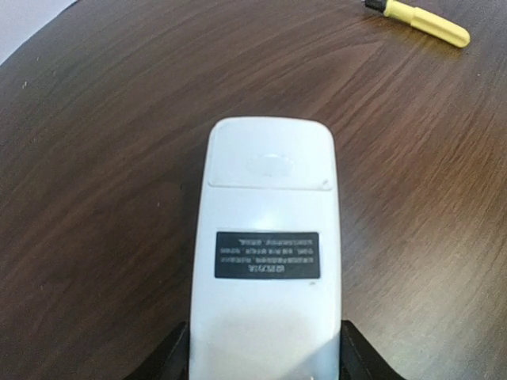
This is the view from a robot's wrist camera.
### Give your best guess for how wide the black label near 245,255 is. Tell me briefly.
I'd put it at 0.6 inches.

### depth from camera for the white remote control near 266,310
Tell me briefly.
3.3 inches or so.

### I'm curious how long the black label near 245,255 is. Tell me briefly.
close to 1.4 inches

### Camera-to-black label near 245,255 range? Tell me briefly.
It's 3.5 inches away.

